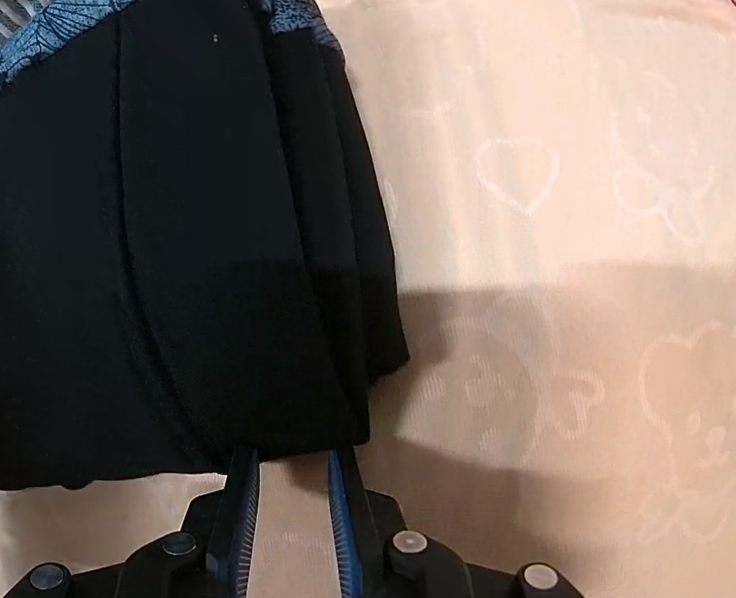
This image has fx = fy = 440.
[INFO] pixel <204, 191> distance from lens (cm): 10.7
[INFO] pixel <126, 454> range from camera (cm): 11.8
[INFO] lens-to-pixel <660, 381> distance (cm): 12.1
[INFO] pixel <282, 81> distance from viewpoint (cm): 11.5
[INFO] measured depth of pixel <65, 156> (cm): 11.4
